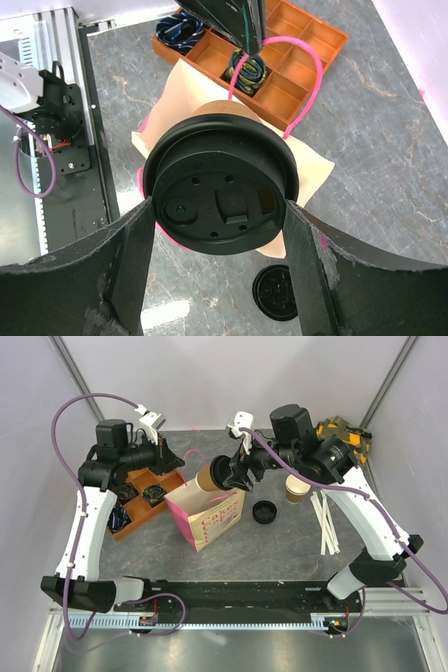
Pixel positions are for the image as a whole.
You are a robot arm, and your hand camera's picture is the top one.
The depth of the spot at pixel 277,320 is 45 cm.
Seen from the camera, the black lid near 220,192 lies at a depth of 14 cm.
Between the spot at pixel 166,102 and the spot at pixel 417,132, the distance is 57 cm.
